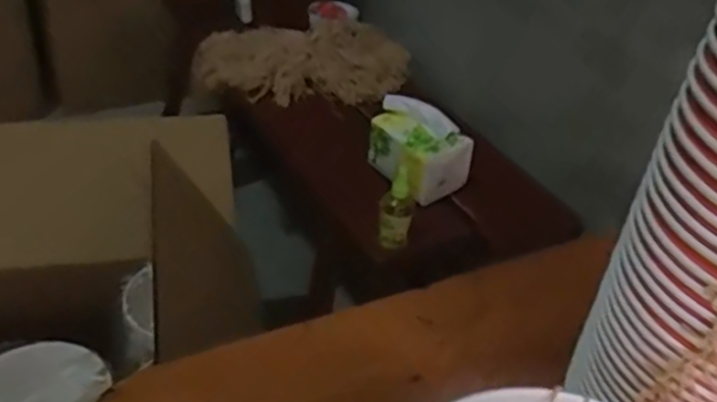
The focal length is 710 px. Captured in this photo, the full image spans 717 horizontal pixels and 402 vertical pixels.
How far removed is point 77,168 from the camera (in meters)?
1.23

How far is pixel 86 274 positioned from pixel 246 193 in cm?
75.8

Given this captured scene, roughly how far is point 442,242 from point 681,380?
64.1 centimetres

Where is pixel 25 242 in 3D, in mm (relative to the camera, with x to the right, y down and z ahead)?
(-639, 80, 1363)

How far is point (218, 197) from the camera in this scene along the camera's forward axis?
43.59 inches

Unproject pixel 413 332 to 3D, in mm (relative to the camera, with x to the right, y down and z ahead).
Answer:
(43, 101, 547)

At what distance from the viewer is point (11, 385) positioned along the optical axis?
0.76 m

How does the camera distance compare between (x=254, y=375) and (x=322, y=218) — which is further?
(x=322, y=218)

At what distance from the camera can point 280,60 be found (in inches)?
50.03

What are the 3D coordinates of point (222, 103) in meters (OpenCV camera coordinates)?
(-0.255, -0.183, 1.335)

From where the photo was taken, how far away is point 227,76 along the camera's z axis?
1305 mm

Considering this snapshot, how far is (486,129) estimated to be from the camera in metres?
1.70

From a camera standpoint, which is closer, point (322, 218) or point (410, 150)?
point (410, 150)

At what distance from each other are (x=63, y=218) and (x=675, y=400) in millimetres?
1185

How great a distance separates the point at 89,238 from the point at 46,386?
2.144ft

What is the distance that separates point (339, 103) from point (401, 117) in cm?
23.3

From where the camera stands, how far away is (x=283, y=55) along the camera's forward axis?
1.28m

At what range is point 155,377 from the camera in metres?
0.49

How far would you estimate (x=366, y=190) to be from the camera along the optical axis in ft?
4.71

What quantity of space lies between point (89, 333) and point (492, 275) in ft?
2.20

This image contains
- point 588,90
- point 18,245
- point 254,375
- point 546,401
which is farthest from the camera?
point 588,90

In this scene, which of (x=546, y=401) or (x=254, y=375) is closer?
(x=546, y=401)

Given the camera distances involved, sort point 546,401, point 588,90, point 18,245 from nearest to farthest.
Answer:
point 546,401, point 18,245, point 588,90
